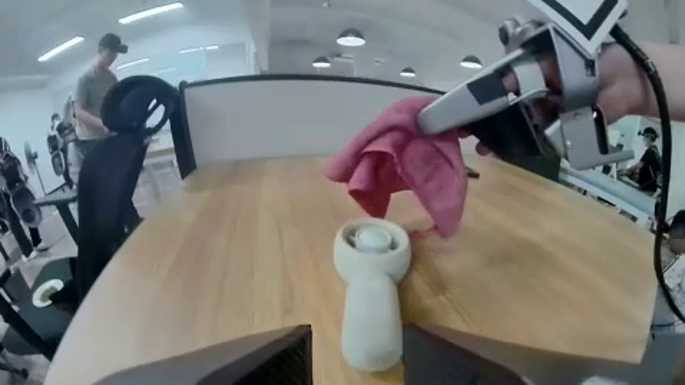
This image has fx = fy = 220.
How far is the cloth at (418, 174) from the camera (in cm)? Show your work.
Actual size ≈ 11.6 cm
Endpoints: (369, 126), (461, 217)
Size in pixels = √((461 - 369)² + (217 - 126)²) = 129 px
Distance from the camera = focal length · actual size / size in pixels = 220 · 11.6 / 129 = 19.8 cm
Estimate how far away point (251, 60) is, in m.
3.74
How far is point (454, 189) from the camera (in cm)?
17.7
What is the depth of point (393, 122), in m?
0.18
